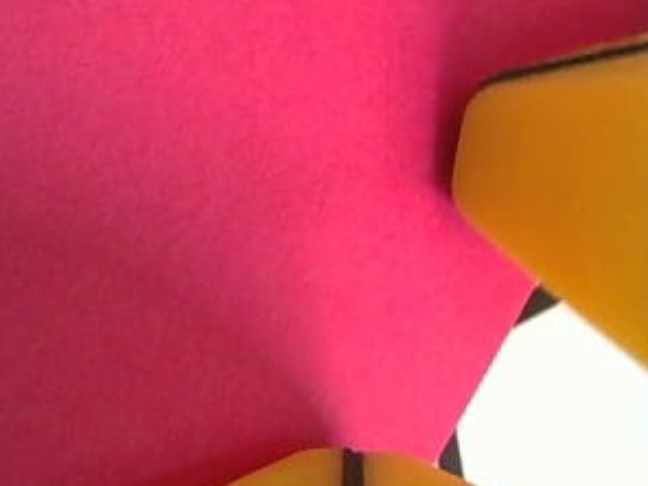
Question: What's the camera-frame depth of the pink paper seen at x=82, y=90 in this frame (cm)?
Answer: 7.7 centimetres

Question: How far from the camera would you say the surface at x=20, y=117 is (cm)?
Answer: 7.4 centimetres

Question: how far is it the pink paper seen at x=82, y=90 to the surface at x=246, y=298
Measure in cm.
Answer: 2.7 centimetres

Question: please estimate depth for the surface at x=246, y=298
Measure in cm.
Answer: 9.0 centimetres

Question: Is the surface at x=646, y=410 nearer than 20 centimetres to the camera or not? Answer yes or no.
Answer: yes

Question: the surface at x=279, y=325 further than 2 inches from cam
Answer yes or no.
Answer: yes

